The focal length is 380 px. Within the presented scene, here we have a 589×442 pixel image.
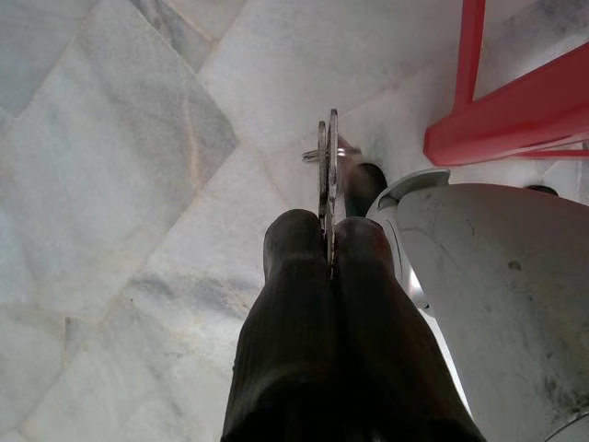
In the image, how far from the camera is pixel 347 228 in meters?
0.087

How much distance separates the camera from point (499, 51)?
54.8 cm

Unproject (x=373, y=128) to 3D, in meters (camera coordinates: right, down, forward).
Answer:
(0.122, -0.145, 0.582)

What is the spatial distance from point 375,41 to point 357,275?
582 millimetres

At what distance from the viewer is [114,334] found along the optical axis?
2.319 feet

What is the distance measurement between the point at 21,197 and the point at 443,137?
0.735 meters

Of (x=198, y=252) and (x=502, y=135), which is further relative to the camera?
(x=198, y=252)

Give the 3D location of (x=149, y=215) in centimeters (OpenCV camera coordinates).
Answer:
(-25.7, -1.1, 65.2)

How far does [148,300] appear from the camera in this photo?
2.239 feet

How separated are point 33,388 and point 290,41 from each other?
83.8 centimetres

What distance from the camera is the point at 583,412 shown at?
9.3 cm

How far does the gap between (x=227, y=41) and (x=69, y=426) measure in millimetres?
816

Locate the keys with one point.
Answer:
(328, 175)

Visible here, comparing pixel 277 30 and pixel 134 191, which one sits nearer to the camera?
pixel 277 30

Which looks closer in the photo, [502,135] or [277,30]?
[502,135]

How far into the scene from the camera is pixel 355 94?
578 millimetres

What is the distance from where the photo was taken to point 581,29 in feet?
1.744

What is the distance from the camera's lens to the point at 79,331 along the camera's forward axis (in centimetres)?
71.7
